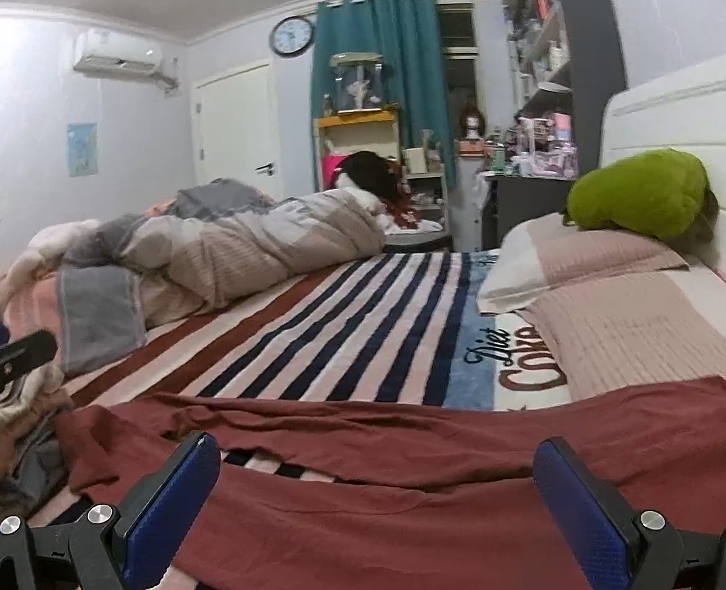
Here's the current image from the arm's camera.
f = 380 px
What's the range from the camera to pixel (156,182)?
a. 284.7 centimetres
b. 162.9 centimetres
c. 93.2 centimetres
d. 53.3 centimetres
a. 284.7 centimetres
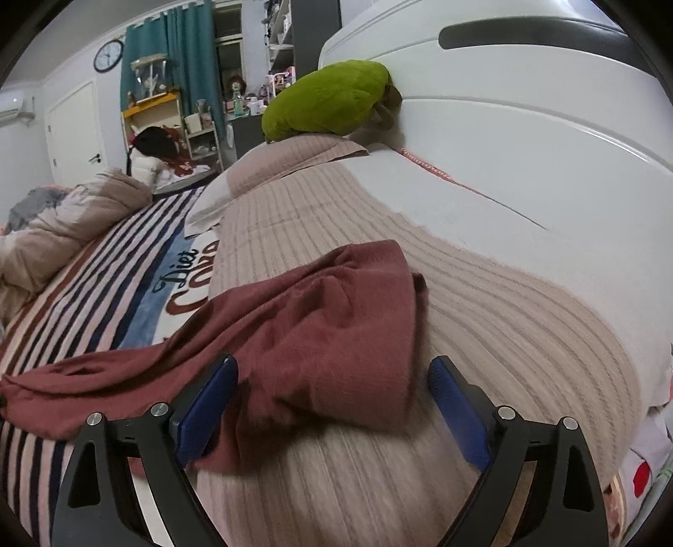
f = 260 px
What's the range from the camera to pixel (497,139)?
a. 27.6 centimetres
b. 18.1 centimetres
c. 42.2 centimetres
a. 27.6 centimetres
